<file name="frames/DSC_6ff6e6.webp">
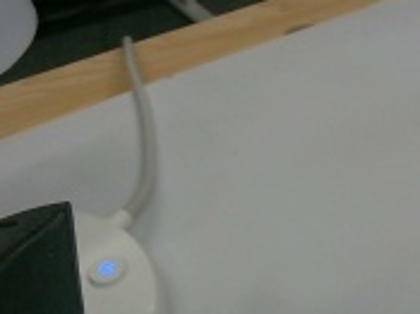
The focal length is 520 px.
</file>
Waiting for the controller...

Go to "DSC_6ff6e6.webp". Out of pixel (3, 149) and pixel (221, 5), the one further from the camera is pixel (221, 5).
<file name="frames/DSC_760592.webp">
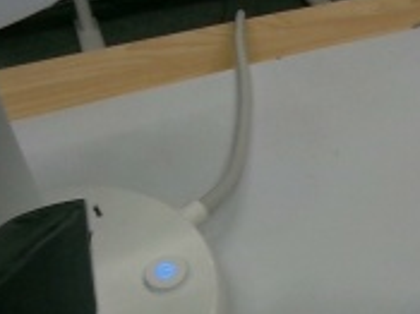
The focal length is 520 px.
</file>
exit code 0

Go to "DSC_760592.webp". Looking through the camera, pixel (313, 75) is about 13 inches away.
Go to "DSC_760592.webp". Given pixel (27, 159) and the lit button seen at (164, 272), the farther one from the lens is pixel (27, 159).
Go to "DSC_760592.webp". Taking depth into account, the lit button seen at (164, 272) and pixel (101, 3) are 75 inches apart.
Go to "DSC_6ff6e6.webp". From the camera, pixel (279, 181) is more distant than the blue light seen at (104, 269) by 3 inches.
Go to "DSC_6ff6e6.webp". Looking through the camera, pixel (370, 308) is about 9 inches away.
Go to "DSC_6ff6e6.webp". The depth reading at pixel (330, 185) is 12 inches.
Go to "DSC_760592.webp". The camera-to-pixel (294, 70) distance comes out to 13 inches.
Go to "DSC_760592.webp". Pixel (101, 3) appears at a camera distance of 77 inches.
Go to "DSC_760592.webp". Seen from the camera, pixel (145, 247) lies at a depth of 8 inches.
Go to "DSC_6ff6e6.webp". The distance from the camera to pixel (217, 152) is 13 inches.
